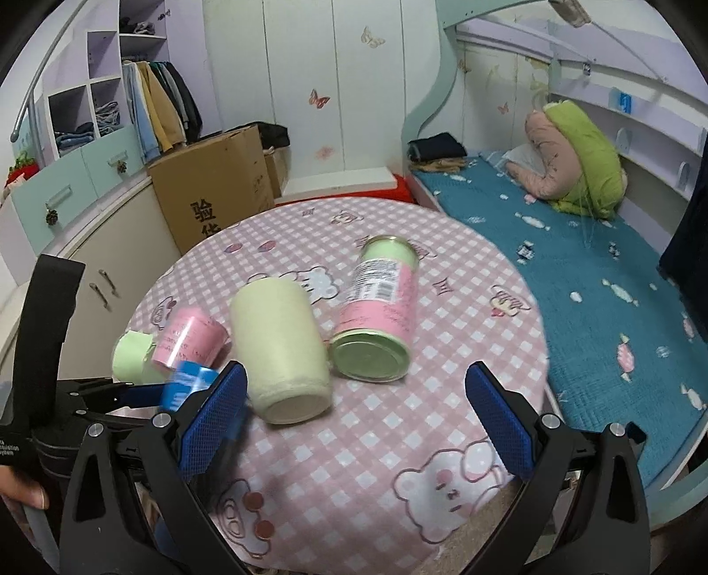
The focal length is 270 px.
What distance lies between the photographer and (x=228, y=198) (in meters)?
0.978

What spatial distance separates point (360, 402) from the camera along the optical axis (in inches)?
8.49

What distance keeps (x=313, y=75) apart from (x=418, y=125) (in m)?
0.706

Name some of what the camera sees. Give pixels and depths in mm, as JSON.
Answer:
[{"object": "pink-labelled tin", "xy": [376, 314], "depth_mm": 199}, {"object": "light green cup", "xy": [131, 358], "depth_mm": 199}, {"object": "round table", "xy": [465, 310], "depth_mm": 280}, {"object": "cardboard box", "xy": [213, 195], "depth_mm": 954}, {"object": "cream cup", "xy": [279, 350], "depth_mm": 182}, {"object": "teal cover", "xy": [575, 274], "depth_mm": 692}]

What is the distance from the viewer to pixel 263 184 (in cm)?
114.1

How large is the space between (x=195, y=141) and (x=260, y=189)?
668 millimetres

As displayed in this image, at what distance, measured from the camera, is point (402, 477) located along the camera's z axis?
16.3 centimetres

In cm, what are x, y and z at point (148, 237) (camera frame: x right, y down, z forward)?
(-85.6, -20.9, 88.4)

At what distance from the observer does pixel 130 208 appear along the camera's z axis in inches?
30.14

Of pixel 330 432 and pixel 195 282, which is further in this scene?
pixel 195 282

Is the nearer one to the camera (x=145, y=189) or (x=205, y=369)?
(x=205, y=369)

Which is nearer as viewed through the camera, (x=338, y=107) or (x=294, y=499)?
(x=294, y=499)

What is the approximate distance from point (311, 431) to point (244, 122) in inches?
67.98

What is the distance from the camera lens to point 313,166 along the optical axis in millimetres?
1603

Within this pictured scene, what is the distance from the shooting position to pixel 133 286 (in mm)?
788

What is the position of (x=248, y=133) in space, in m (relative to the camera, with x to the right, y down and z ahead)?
(-0.447, -0.651, 0.962)

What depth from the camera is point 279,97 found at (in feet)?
4.197

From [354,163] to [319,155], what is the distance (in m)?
0.232
